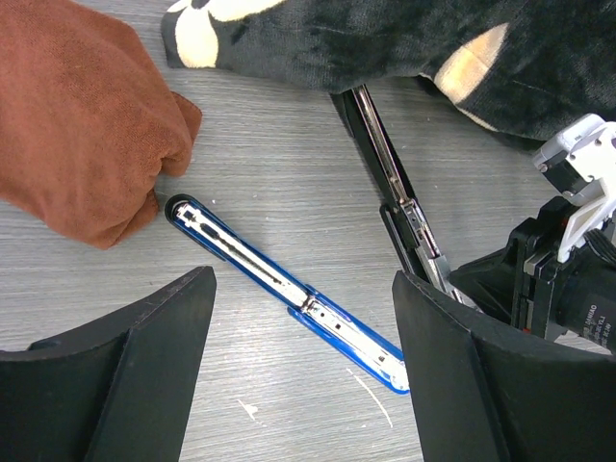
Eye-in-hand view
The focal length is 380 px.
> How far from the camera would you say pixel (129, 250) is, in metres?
Seen from the camera, pixel (129, 250) lies at a depth of 0.313m.
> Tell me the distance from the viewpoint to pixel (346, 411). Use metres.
Seen from the camera, pixel (346, 411) lies at a depth of 0.361m.
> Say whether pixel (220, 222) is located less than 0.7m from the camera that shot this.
yes
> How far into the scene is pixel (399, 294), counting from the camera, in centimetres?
Along the camera's viewing axis, pixel (399, 294) is 13.9cm out.
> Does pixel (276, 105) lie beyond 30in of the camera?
no
